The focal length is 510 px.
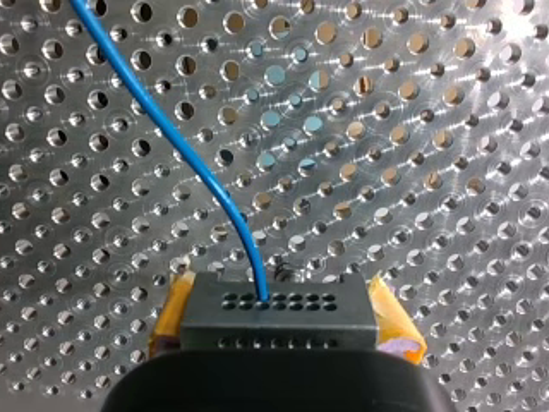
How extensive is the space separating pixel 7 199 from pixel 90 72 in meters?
0.080

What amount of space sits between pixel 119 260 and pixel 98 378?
0.079 metres

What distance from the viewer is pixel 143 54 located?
0.783 feet

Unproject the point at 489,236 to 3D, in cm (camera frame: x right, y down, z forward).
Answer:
(10.6, 1.5, 25.5)

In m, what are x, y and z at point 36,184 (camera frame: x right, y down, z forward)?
(-0.118, -0.011, 0.257)

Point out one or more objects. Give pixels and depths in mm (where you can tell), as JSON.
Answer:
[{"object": "perforated table", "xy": [462, 172], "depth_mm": 245}, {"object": "black connector", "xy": [278, 311]}, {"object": "blue cable", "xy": [189, 158]}]

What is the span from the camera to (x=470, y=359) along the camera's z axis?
0.918 ft

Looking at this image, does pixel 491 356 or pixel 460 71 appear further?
pixel 491 356

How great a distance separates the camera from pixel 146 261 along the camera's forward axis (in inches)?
10.65

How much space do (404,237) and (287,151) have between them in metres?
0.073

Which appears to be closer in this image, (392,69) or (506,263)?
(392,69)

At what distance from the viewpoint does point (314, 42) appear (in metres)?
0.229

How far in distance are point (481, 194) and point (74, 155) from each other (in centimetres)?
19.7

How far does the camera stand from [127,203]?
25.8cm

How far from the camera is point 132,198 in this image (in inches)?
10.10

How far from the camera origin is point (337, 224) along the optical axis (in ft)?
0.842

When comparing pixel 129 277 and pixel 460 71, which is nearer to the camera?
pixel 460 71

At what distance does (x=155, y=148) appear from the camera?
24.8cm
